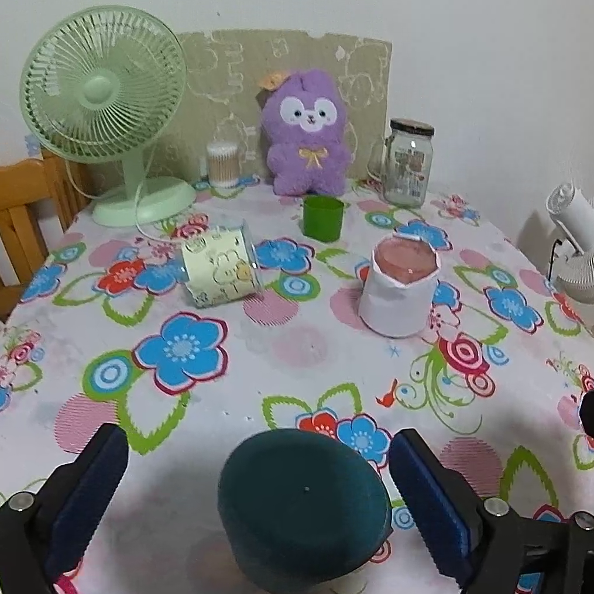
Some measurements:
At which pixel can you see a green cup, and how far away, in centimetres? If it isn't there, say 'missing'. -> <324, 217>, 42.0 centimeters
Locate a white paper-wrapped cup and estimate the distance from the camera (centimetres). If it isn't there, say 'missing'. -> <399, 292>, 27.3 centimeters
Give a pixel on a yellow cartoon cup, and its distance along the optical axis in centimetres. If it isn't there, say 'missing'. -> <220, 268>, 31.5 centimeters
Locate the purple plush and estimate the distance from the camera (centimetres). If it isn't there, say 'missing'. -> <305, 134>, 49.4 centimeters
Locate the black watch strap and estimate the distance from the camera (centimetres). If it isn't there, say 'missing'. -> missing
